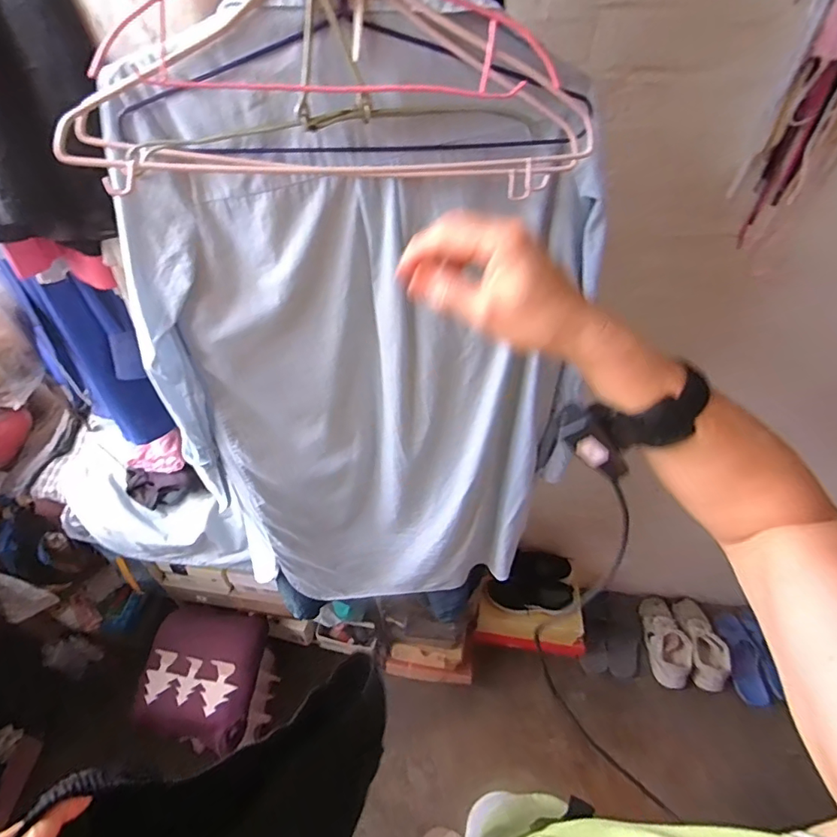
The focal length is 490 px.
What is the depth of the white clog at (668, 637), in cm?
147.1
